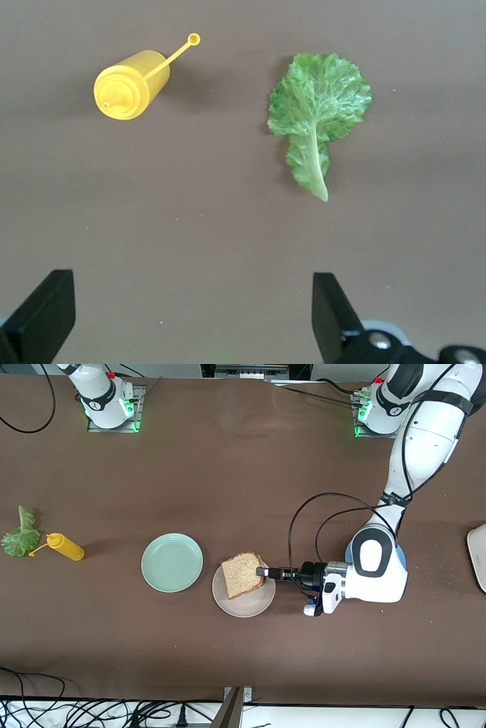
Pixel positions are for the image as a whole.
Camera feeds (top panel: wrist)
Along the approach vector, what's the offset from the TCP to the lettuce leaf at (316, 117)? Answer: 12.2 inches
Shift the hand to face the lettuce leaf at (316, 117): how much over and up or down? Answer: 4.7 inches to the right, then 1.7 inches up
